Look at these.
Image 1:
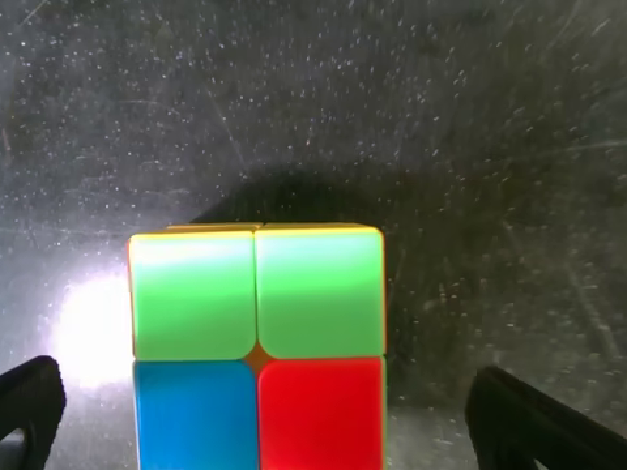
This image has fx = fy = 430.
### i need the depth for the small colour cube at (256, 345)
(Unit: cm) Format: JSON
{"value_cm": 9.1}

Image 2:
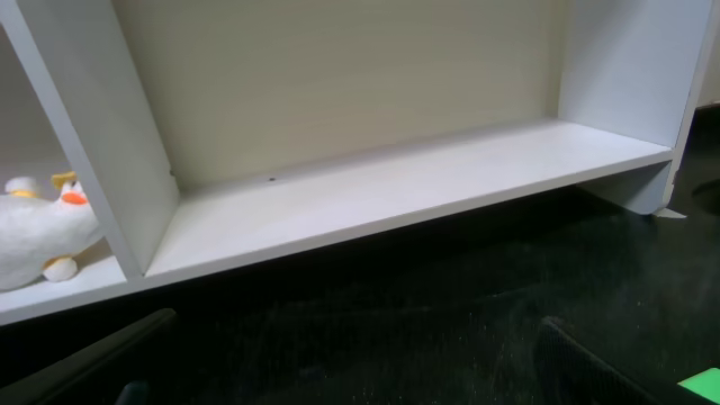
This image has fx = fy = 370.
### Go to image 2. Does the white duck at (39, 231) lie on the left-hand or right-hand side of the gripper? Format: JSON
{"value": "left"}

